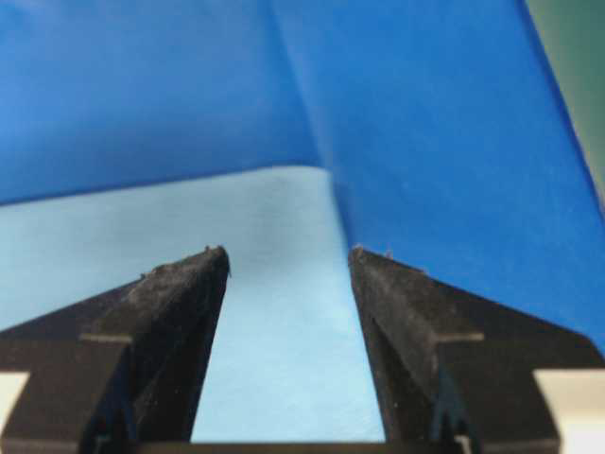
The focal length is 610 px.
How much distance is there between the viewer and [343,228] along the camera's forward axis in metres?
0.314

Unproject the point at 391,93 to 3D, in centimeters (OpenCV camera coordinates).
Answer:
(5.2, -8.0, 34.4)

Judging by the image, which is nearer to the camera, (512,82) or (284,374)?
(284,374)

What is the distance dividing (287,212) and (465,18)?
0.169m

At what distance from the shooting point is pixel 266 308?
0.294 metres

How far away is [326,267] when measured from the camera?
30.5cm

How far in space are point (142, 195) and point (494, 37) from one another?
0.228m

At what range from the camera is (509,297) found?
315mm

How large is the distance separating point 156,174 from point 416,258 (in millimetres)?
138

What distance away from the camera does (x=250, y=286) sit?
0.296 meters

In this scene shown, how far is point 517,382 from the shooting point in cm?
7.8

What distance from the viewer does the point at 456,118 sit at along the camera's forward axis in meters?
0.346

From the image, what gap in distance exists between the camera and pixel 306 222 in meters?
0.311

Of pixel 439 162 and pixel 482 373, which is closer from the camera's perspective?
pixel 482 373

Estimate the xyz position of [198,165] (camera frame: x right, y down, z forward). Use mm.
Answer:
(-51, -35, 312)

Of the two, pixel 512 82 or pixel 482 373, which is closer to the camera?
pixel 482 373

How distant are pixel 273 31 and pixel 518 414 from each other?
30.5 cm

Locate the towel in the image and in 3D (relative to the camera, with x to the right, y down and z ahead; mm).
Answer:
(275,313), at (-11, 37, 294)
